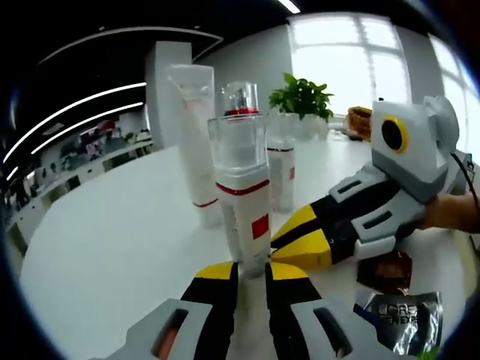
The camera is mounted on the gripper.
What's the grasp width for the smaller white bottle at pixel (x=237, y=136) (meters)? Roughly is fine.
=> Around 0.03 meters, I'd say.
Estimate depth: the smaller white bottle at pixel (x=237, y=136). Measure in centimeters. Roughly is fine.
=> It's 8 centimeters away.
